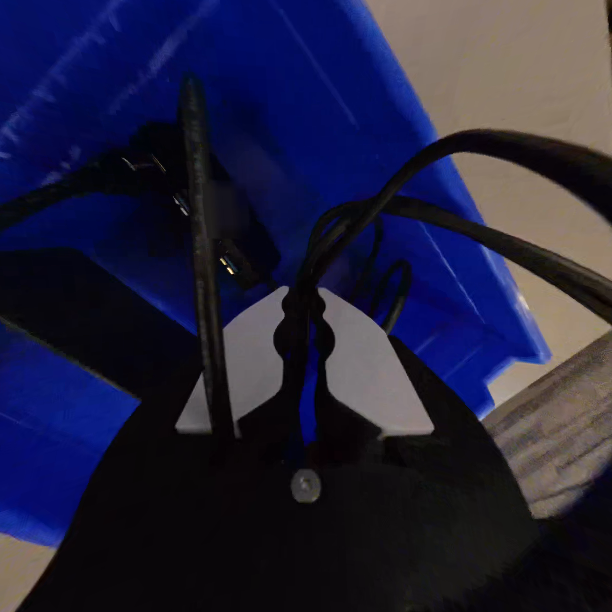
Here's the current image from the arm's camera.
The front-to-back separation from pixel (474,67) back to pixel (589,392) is 1.479 metres.
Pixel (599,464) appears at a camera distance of 1.986 metres.
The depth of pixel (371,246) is 0.181 metres.
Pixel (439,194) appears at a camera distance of 0.091 metres.
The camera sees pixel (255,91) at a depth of 0.130 metres.
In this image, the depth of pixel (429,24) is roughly 0.158 metres.
